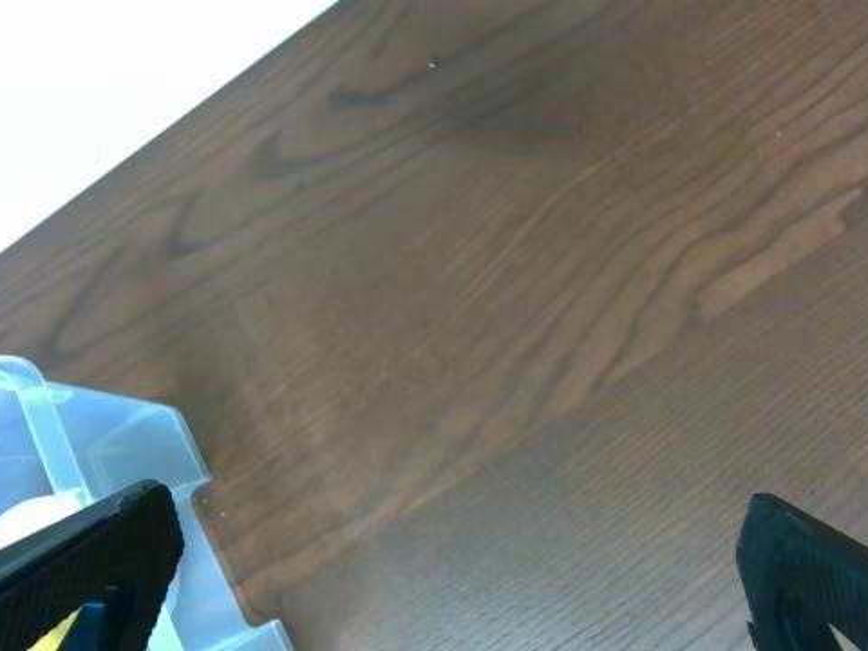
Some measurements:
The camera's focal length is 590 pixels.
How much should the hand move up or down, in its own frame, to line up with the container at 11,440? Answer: 14.6 centimeters down.
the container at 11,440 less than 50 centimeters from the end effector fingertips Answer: Yes.
